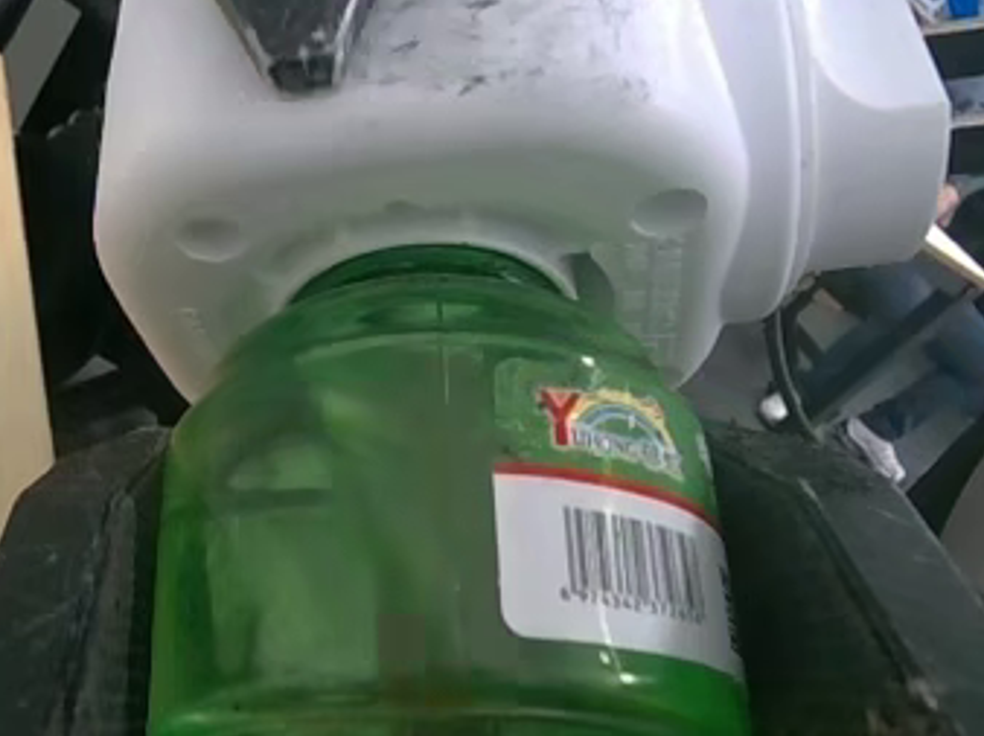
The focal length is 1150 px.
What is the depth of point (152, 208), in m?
0.087
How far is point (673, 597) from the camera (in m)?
0.071
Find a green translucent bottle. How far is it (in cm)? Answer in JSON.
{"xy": [443, 600], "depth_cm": 6.5}
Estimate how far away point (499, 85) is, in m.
0.082
